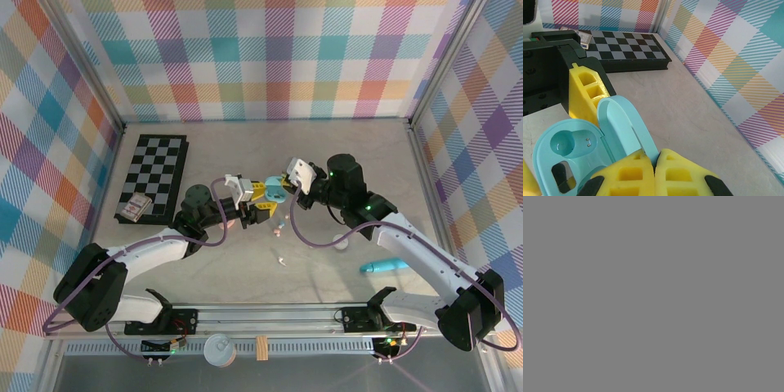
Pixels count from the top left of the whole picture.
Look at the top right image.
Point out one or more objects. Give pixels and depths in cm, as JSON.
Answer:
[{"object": "chessboard", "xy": [629, 49], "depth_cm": 56.5}]

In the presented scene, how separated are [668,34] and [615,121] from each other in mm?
770

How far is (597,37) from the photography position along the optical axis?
1.796 ft

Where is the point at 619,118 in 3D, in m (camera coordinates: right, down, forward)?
(-0.020, 0.013, 0.100)

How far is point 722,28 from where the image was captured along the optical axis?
1.822 feet

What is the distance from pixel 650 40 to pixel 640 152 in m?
0.63

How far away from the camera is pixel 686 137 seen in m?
0.45

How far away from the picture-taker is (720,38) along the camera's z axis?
22.45 inches

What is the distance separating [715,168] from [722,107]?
0.26 meters

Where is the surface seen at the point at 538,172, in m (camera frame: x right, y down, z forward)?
(-0.056, 0.037, 0.079)

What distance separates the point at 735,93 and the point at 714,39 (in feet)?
0.70

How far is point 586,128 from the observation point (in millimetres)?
99

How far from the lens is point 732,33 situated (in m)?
0.53

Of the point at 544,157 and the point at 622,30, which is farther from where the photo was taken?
the point at 622,30

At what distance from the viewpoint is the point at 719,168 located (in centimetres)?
42.2

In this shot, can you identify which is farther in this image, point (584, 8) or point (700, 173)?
point (584, 8)

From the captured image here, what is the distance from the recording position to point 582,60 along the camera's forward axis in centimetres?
12.4

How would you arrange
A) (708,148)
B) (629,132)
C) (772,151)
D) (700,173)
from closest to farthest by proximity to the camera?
(700,173), (629,132), (708,148), (772,151)
